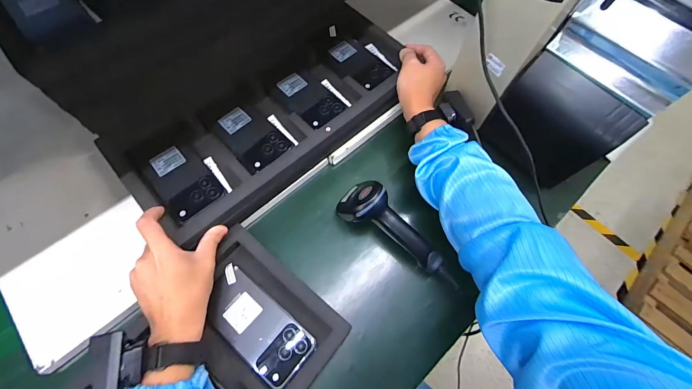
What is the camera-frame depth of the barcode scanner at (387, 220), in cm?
45.4
